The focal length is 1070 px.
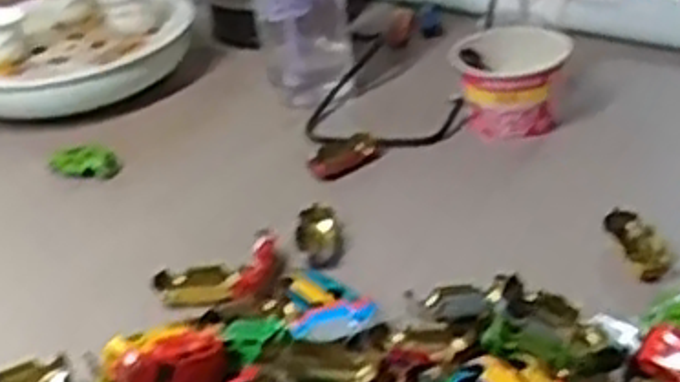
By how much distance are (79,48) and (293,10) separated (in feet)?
0.82

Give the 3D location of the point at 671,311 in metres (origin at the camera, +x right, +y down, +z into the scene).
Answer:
(0.192, 0.070, 0.610)

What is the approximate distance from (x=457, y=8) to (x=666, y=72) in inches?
10.84

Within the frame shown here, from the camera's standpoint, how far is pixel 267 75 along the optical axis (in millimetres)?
1003

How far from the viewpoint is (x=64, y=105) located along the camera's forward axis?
102.2 cm

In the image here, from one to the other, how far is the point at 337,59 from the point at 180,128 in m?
0.16

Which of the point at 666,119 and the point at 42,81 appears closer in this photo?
the point at 666,119

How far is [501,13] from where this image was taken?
3.375 feet

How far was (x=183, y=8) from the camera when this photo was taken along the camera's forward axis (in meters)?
1.09

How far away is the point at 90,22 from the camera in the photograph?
1126mm

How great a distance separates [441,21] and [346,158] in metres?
0.27

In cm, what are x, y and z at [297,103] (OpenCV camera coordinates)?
(-4.0, -8.3, 100.9)

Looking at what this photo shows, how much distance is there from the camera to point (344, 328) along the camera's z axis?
2.149 feet

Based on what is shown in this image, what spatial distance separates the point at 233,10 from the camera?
3.721 ft

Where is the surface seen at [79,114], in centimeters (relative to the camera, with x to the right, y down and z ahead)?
(-24.8, -7.3, 103.7)

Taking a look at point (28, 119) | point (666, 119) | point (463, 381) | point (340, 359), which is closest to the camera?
point (463, 381)

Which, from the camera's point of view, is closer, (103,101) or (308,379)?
(308,379)

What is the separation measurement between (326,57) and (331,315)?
0.41m

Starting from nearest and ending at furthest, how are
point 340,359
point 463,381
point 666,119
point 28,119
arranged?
point 463,381, point 340,359, point 666,119, point 28,119

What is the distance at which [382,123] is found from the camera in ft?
3.06

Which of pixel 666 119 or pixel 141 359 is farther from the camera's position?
pixel 666 119

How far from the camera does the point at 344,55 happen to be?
3.302 feet

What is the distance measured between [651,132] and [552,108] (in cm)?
8.3
